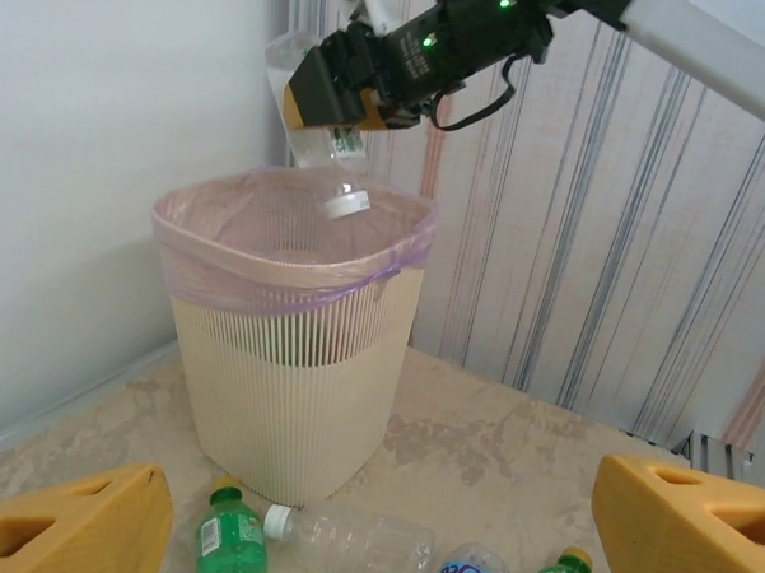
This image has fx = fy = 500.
Prompt: Sideways move to line up with the white cap at (278, 515), please.
Response: Roughly 9.5 centimeters left.

Prompt: For the bottle at (232, 565), what's the left/right correction for the gripper?
Response: 12.2 centimeters left, roughly.

Prompt: How far is the bottle at (232, 565) in front of your fingers, counting only the direction they point?
Response: Estimated 20.6 centimeters.

